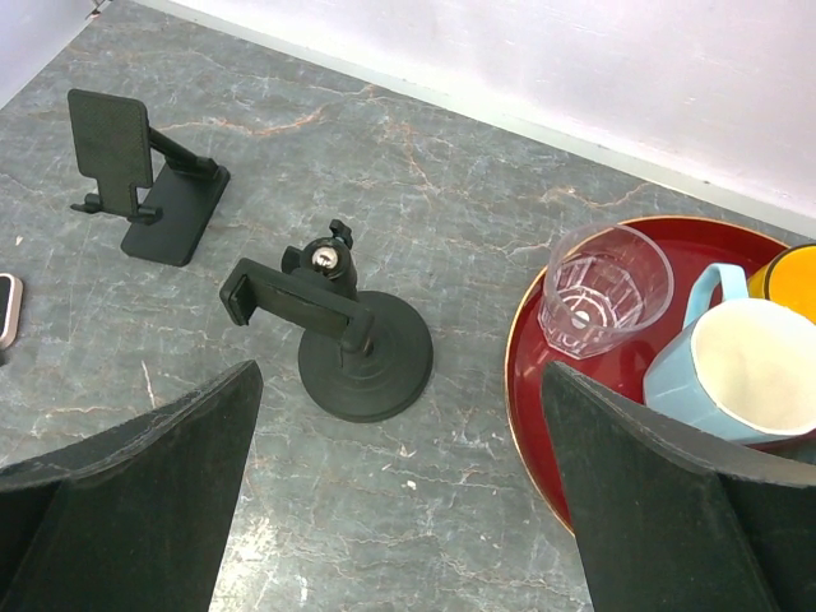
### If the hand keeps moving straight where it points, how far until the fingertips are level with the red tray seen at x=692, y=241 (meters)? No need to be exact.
0.25 m.

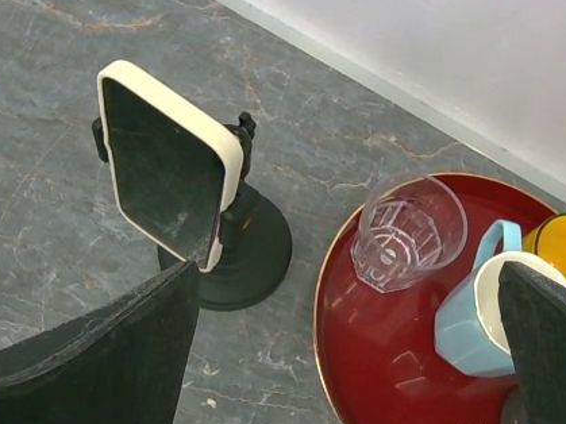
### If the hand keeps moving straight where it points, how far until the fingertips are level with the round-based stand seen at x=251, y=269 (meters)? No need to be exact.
0.16 m.

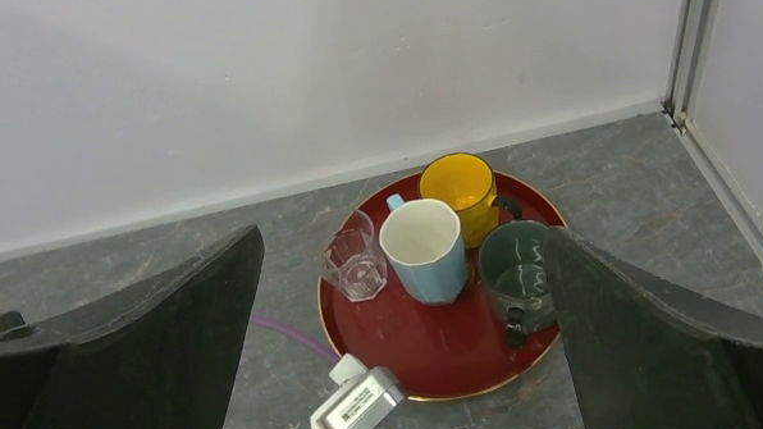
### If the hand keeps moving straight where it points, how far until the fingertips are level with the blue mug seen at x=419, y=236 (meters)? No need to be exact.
0.20 m.

